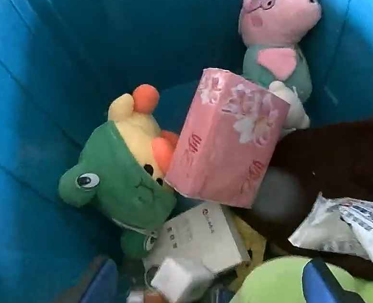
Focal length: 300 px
proximity winner the pink pig plush at pixel (280, 17) vs the brown cloth at pixel (361, 165)	brown cloth
the blue container at pixel (15, 147) to the point at (233, 43) straight line (inches)	13.0
camera depth of the frog-hooded duck plush at pixel (120, 165) (inches)	10.1
real distance the point at (164, 199) to the pink tissue pack at pixel (226, 137) (inches)	3.5
